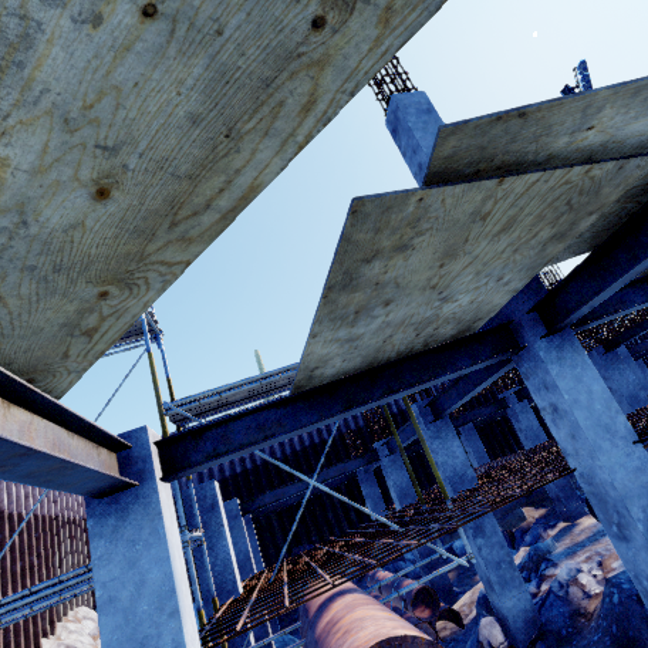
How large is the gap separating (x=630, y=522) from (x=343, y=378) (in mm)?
3435

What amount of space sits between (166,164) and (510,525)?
18580mm

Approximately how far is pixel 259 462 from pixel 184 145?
23.4 m

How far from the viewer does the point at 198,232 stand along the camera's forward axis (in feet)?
6.70

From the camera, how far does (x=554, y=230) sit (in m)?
3.44

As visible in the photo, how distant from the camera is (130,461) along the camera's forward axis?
4.66 metres

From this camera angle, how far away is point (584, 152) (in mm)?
2607

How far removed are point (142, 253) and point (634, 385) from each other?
1228 centimetres

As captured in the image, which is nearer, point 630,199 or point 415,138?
point 630,199

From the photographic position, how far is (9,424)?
112 inches

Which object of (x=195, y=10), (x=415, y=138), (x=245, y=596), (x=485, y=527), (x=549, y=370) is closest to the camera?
(x=195, y=10)

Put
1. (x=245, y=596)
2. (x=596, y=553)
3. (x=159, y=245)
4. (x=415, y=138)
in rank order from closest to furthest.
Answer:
(x=159, y=245)
(x=415, y=138)
(x=245, y=596)
(x=596, y=553)

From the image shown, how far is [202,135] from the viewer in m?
1.56

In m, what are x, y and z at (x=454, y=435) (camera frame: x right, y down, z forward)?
(2.90, 2.39, 9.98)

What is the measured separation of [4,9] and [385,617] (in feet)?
17.7

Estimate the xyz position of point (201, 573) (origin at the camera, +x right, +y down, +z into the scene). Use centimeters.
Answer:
(-210, 435, 877)

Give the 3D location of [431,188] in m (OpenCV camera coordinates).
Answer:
(0.58, -0.73, 2.32)

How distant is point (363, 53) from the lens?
4.72 ft

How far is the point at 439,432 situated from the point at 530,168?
323 inches

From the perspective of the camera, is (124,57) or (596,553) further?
(596,553)

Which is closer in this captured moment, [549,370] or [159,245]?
[159,245]

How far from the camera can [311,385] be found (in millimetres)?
5098

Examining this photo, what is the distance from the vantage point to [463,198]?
8.24ft
